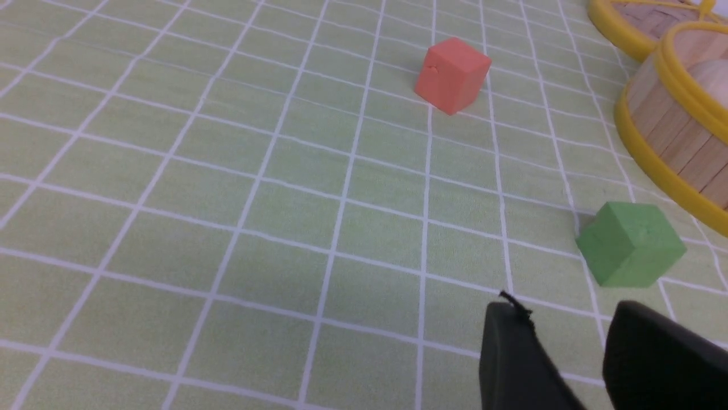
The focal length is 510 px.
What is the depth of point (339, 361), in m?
0.214
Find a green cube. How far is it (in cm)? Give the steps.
Location: (629, 243)
Edges: (594, 277), (662, 211)
Span in pixels = sqrt((662 - 594)^2 + (277 - 211)^2) = 95 px
Physical span: about 5.2 cm
Depth = focal length * physical span / span in pixels = 510 * 5.2 / 95 = 27.9 cm
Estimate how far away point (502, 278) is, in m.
0.272
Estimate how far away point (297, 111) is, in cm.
32.8
